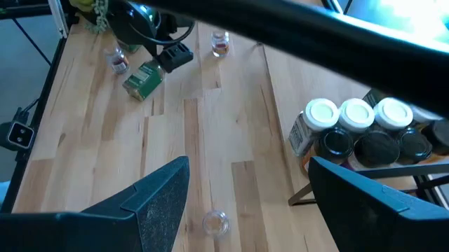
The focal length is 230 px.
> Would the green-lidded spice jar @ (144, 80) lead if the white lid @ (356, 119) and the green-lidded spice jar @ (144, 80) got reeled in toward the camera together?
no
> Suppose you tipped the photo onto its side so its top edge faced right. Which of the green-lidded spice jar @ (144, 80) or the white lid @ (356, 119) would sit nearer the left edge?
the white lid
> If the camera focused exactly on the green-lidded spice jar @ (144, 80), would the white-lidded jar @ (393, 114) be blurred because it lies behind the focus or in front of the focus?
in front of the focus
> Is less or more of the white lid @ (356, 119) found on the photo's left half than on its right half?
less
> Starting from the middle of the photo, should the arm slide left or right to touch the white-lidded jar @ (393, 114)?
right
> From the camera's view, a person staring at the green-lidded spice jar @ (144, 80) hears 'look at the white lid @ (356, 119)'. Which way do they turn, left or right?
right
